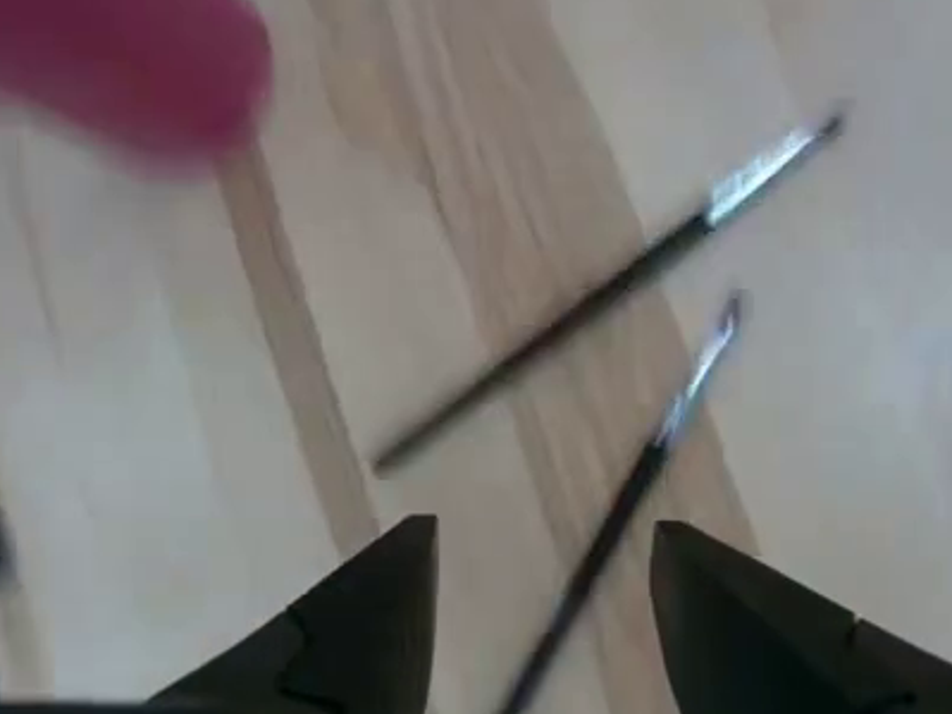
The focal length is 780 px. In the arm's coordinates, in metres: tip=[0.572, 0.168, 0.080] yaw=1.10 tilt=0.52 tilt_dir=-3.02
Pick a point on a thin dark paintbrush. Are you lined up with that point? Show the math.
Thin dark paintbrush: at (657, 450)
Spot straight below the gripper: (625, 516)
Gap right in the image: about 0.007 m
Gap up in the image: about 0.016 m
Image right, in the arm's axes = (cos(yaw), sin(yaw)) = (cos(1.10), sin(1.10)) = (0.454, 0.891)
Image up, in the arm's axes = (-sin(yaw), cos(yaw)) = (-0.891, 0.454)
Move = gap right * image right + gap up * image up = 0.007 * (0.454, 0.891) + 0.016 * (-0.891, 0.454) = (-0.011, 0.014) m
Goal = tip + move = (0.572, 0.168) + (-0.011, 0.014) = (0.561, 0.182) m
Distance to move = sqrt((-0.011)^2 + 0.014^2) = 0.018 m
Lined up (within 0.02 m)? 0.018 < 0.02, so yes
